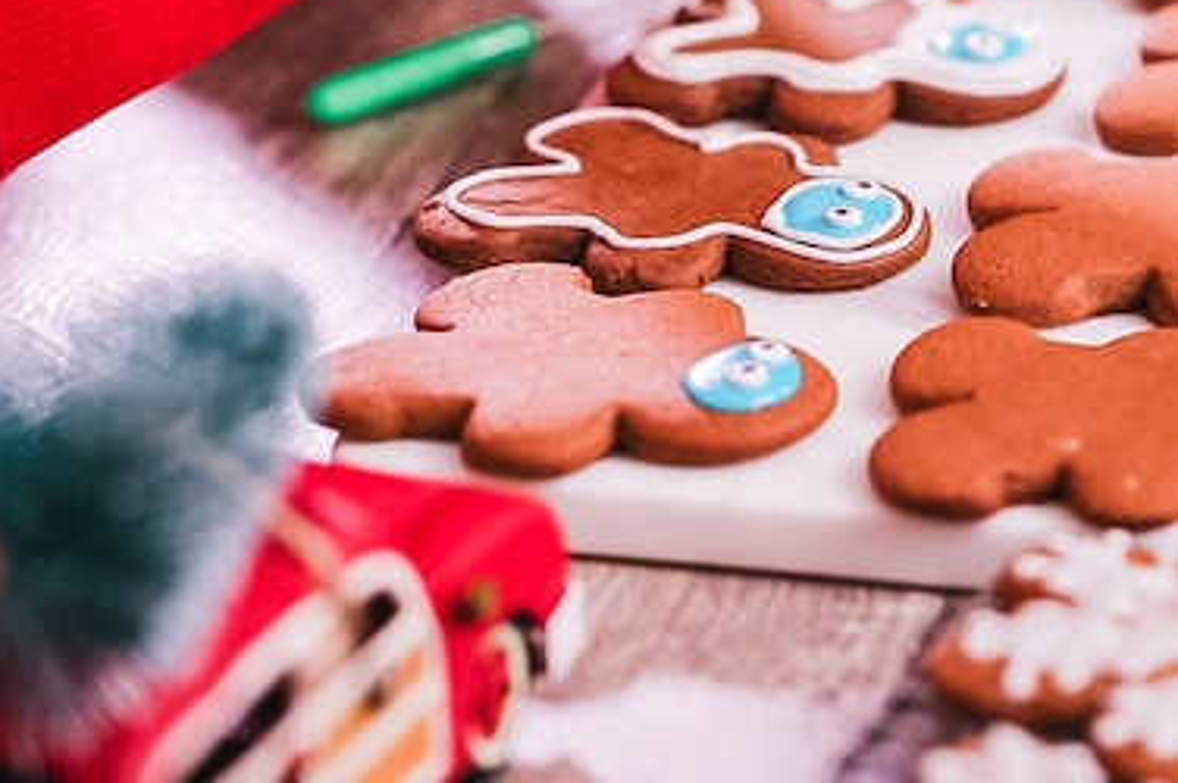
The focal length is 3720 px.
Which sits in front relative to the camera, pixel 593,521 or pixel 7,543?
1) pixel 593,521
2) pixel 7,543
2)
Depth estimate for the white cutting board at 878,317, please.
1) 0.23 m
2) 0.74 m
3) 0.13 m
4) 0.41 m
2)
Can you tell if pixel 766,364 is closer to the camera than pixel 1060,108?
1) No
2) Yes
2)
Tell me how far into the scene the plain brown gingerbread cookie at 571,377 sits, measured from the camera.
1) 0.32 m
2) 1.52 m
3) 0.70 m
3)
